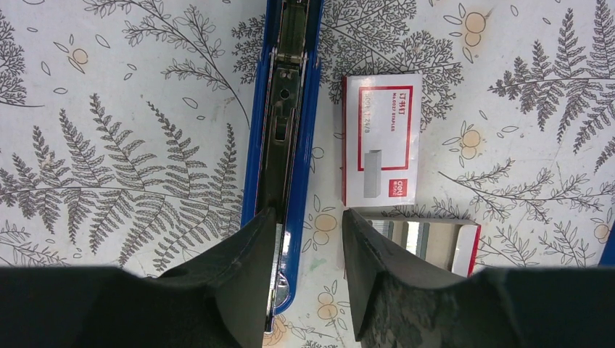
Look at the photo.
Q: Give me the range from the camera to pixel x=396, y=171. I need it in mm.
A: ~165 millimetres
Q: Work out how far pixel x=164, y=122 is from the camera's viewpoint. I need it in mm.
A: ~167 millimetres
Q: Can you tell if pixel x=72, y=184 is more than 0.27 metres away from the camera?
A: no
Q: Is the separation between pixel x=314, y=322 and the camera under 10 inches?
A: yes
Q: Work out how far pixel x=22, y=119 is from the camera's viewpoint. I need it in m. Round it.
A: ~0.16 metres
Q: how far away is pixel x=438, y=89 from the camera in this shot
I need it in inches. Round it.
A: ~7 inches
